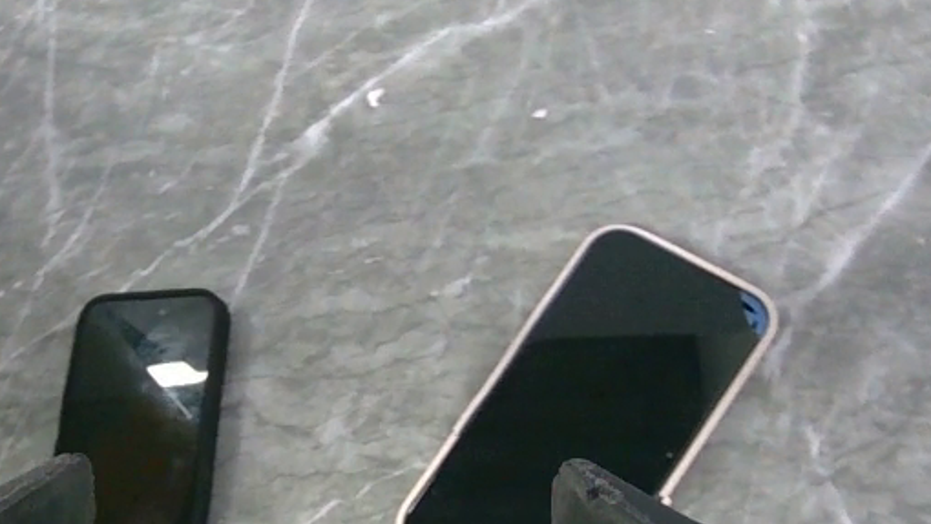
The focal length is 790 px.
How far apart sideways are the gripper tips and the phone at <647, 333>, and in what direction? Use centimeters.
11.3 centimeters right.

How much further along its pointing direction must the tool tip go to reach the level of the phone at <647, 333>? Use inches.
4.6 inches.

